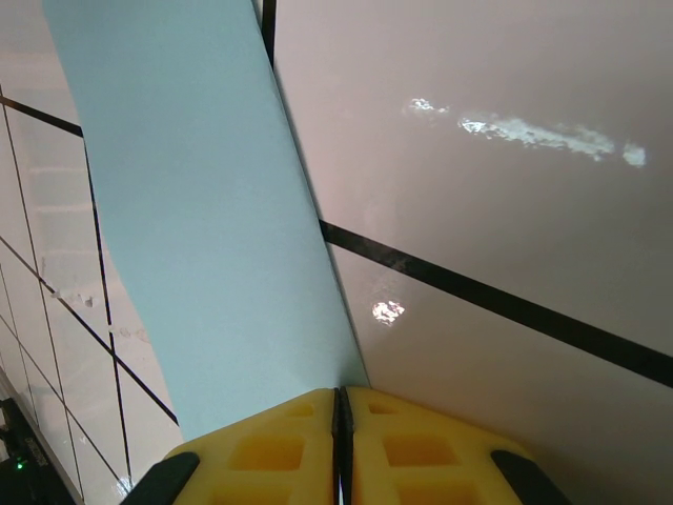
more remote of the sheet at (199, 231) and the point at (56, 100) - the point at (56, 100)
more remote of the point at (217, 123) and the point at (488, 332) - the point at (217, 123)
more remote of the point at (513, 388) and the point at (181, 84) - the point at (181, 84)
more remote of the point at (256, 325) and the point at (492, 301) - the point at (256, 325)
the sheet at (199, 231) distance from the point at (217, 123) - 1.3 inches
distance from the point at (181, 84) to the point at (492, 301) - 3.6 inches
